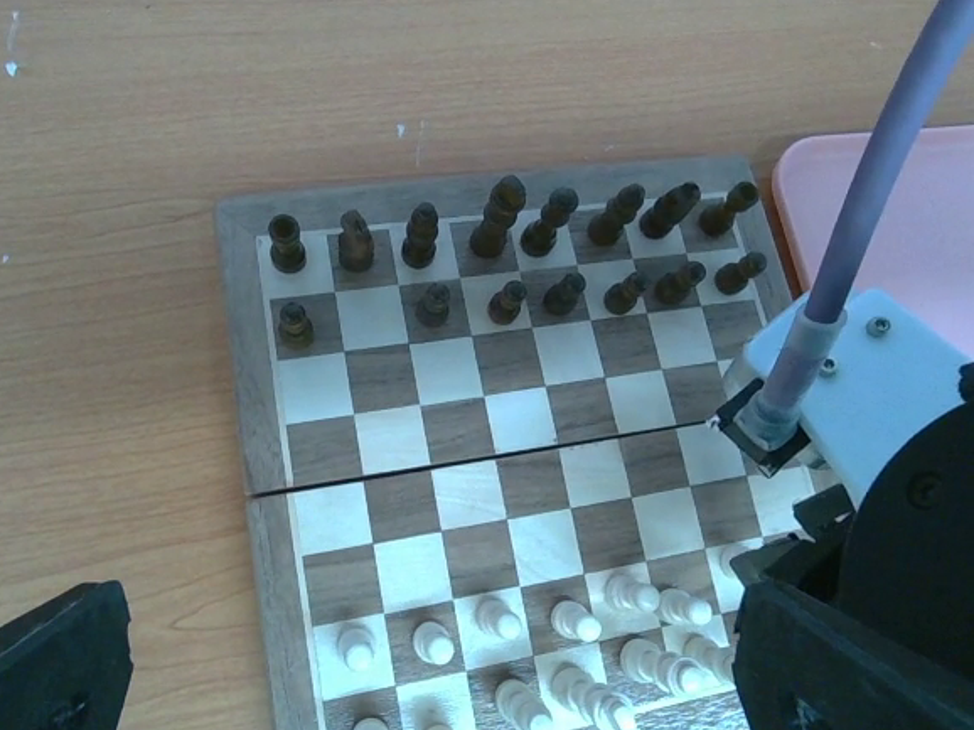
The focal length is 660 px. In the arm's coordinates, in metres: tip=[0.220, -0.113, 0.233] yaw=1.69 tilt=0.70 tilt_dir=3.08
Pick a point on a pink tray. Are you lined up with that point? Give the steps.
Pink tray: at (919, 258)
Where the gripper would land if lowered vertically: (367, 579)
Offset right in the image: about 0.325 m
Offset up in the image: about 0.181 m
Image right, in the arm's axes = (cos(yaw), sin(yaw)) = (cos(1.69), sin(1.69)) = (-0.119, 0.993)
Image up, in the arm's axes = (-sin(yaw), cos(yaw)) = (-0.993, -0.119)
Move = offset right * image right + offset up * image up = 0.325 * (-0.119, 0.993) + 0.181 * (-0.993, -0.119) = (-0.218, 0.301) m
Target = tip + move = (0.220, -0.113) + (-0.218, 0.301) = (0.002, 0.188) m
Length of the move = sqrt((-0.218)^2 + 0.301^2) = 0.372 m
Lined up (within 0.02 m)? 0.372 >= 0.02, so no
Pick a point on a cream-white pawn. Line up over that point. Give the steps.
Cream-white pawn: at (572, 619)
Where the gripper would land if lowered vertically: (367, 579)
Offset right in the image: about 0.088 m
Offset up in the image: about -0.017 m
Image right, in the arm's axes = (cos(yaw), sin(yaw)) = (cos(1.69), sin(1.69)) = (-0.119, 0.993)
Image up, in the arm's axes = (-sin(yaw), cos(yaw)) = (-0.993, -0.119)
Move = offset right * image right + offset up * image up = 0.088 * (-0.119, 0.993) + (-0.017) * (-0.993, -0.119) = (0.006, 0.089) m
Target = tip + move = (0.220, -0.113) + (0.006, 0.089) = (0.226, -0.024) m
Length of the move = sqrt(0.006^2 + 0.089^2) = 0.089 m
Already lined up (within 0.02 m)? 0.089 >= 0.02, so no
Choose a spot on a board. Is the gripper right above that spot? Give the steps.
Board: at (432, 469)
Where the gripper would land if lowered vertically: (367, 579)
Offset right in the image: about 0.029 m
Offset up in the image: about 0.048 m
Image right, in the arm's axes = (cos(yaw), sin(yaw)) = (cos(1.69), sin(1.69)) = (-0.119, 0.993)
Image up, in the arm's axes = (-sin(yaw), cos(yaw)) = (-0.993, -0.119)
Move = offset right * image right + offset up * image up = 0.029 * (-0.119, 0.993) + 0.048 * (-0.993, -0.119) = (-0.051, 0.023) m
Target = tip + move = (0.220, -0.113) + (-0.051, 0.023) = (0.169, -0.090) m
Length of the move = sqrt((-0.051)^2 + 0.023^2) = 0.056 m
Lined up (within 0.02 m)? 0.056 >= 0.02, so no
